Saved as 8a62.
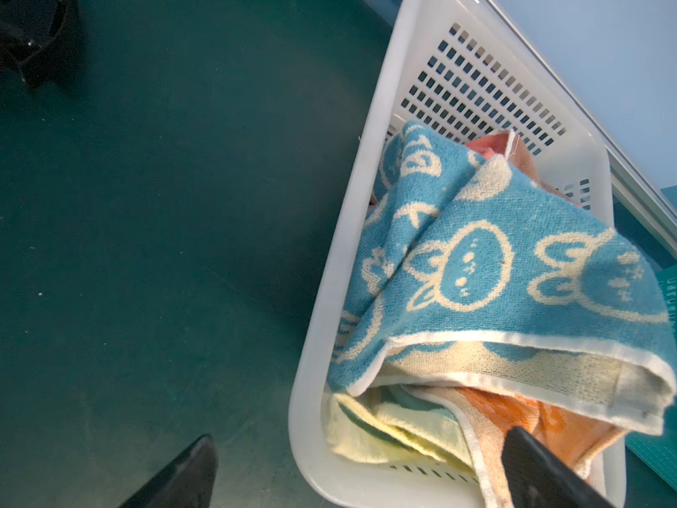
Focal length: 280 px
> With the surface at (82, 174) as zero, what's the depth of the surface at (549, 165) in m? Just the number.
0.108
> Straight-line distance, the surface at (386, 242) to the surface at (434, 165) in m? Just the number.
0.050
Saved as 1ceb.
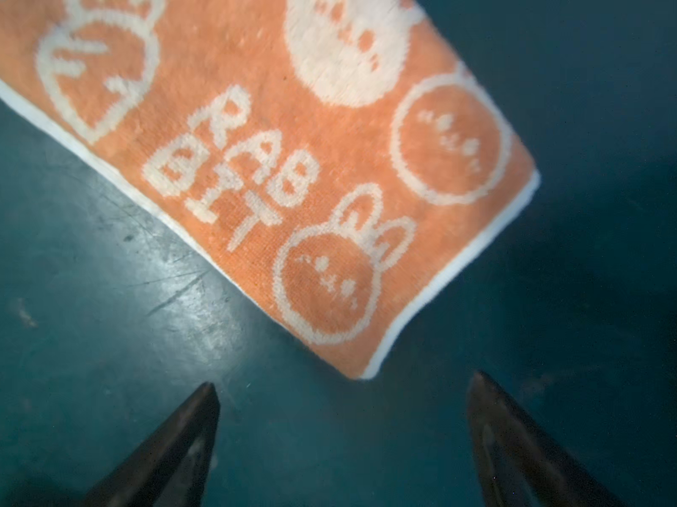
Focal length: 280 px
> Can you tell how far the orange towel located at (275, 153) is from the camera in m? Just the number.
0.119
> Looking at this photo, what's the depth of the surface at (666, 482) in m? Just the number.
0.184
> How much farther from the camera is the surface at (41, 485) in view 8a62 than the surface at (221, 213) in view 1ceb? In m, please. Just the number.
0.037
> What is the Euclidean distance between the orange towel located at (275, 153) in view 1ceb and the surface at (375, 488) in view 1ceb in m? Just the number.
0.174
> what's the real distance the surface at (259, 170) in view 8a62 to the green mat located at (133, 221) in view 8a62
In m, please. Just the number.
0.094
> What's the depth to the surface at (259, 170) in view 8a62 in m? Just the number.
0.246
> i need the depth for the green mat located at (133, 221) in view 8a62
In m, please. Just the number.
0.204
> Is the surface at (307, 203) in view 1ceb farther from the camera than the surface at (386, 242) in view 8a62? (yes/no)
no
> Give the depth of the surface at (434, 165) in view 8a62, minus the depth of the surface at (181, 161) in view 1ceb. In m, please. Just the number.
0.049
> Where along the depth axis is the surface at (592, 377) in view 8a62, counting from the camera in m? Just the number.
0.130
